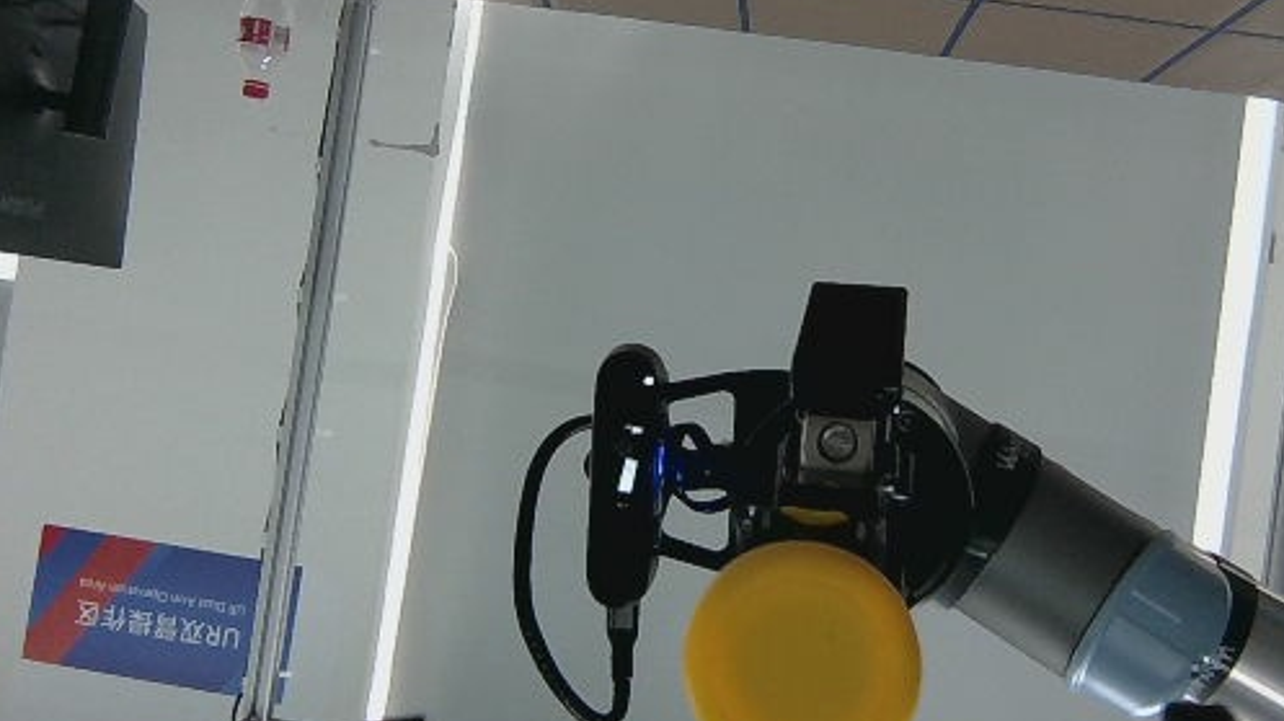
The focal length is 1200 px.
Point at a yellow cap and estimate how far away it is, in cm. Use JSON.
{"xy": [802, 647], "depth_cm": 20.4}
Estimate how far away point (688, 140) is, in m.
2.400
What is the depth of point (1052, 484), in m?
0.494
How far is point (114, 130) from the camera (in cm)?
135.3
